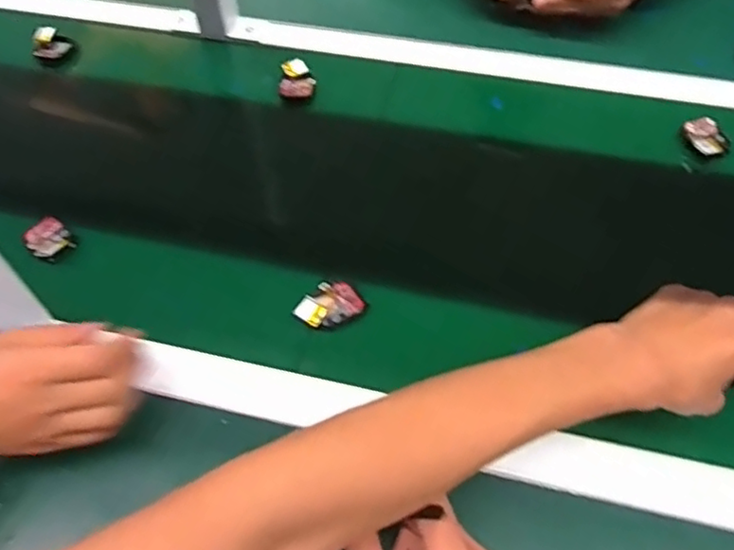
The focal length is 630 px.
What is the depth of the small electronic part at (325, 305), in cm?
53.1
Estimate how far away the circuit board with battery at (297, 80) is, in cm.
70.8
